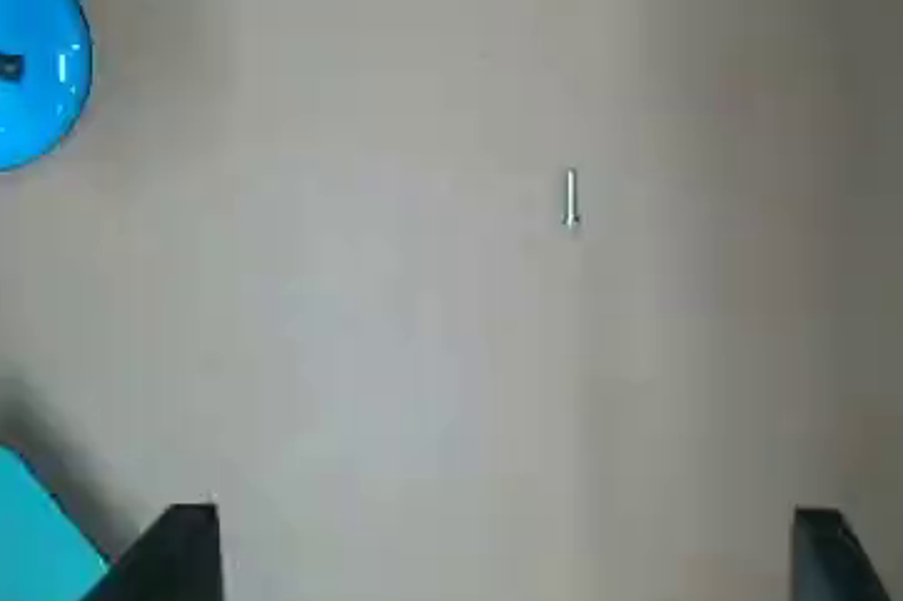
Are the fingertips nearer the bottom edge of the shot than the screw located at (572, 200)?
Yes.
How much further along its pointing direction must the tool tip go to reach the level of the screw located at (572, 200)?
42.3 centimeters.
